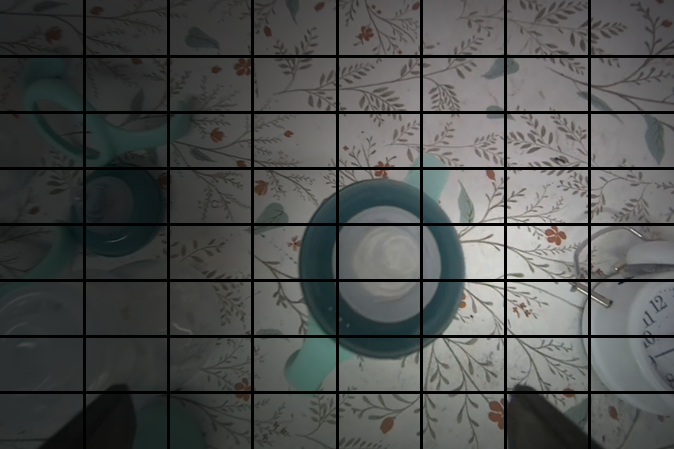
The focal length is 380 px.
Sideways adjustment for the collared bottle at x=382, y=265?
Right 21 mm.

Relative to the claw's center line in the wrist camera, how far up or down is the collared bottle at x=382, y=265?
Up 5 mm.

